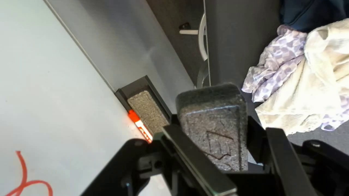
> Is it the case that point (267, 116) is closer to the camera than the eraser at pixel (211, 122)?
No.
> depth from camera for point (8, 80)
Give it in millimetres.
230
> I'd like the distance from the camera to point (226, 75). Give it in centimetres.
53.0
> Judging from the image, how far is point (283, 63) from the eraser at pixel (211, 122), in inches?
17.4
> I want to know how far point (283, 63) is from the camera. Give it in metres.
0.491
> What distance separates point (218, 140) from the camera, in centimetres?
13.9
